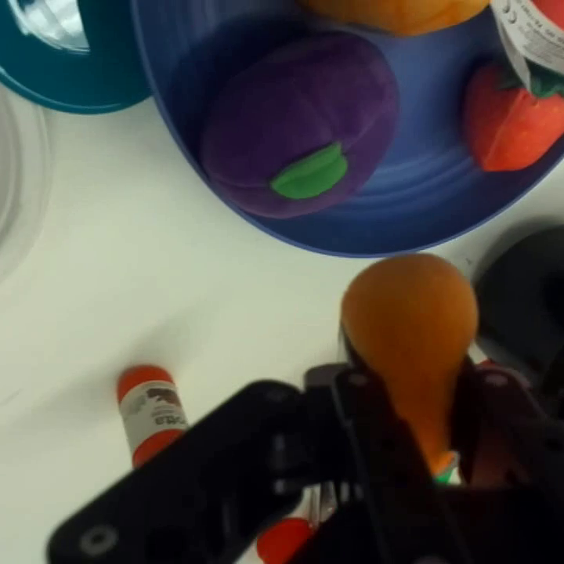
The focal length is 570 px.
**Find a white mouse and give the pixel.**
No white mouse in view, so I can't say.

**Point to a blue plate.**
[383, 231]

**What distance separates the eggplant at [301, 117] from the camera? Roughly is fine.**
Approximately 8 inches.

